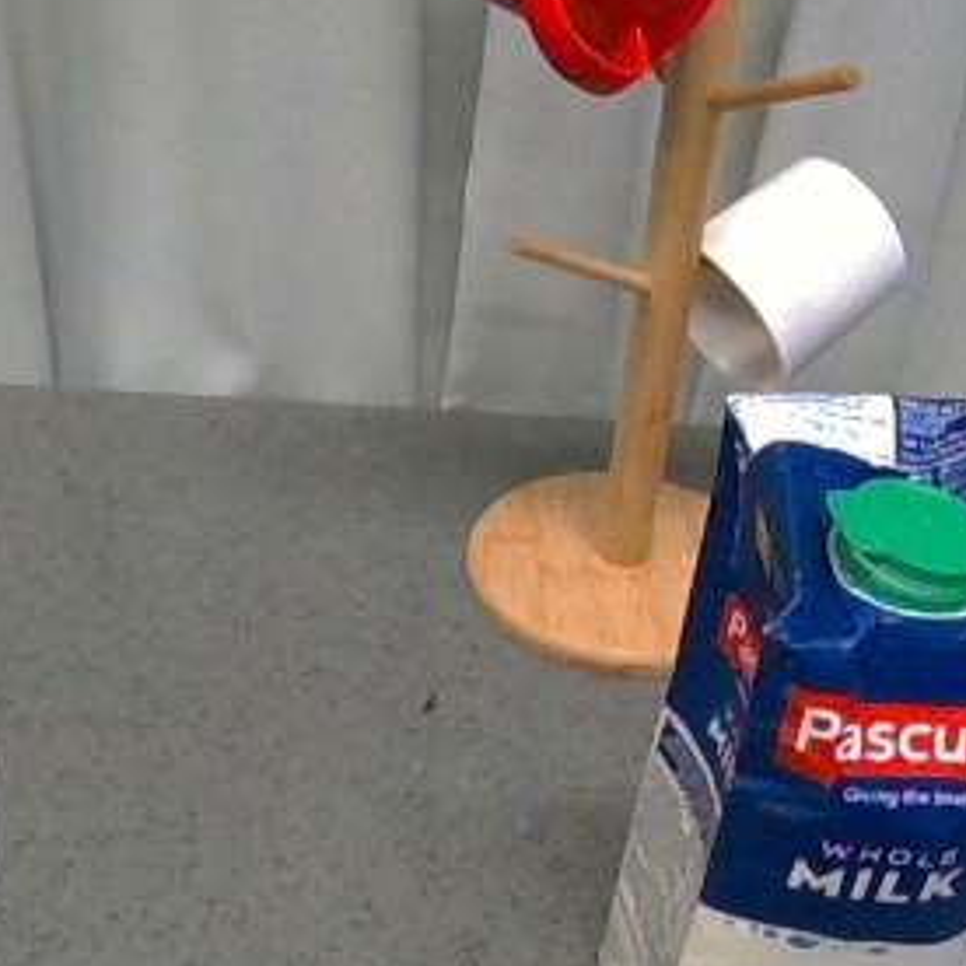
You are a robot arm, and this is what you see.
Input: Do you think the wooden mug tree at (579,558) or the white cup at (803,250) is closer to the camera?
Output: The white cup
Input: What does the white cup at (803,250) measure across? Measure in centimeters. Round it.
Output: 9 centimeters
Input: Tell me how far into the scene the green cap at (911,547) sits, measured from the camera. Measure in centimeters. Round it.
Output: 27 centimeters
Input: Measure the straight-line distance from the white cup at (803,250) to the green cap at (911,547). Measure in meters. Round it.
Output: 0.26 meters
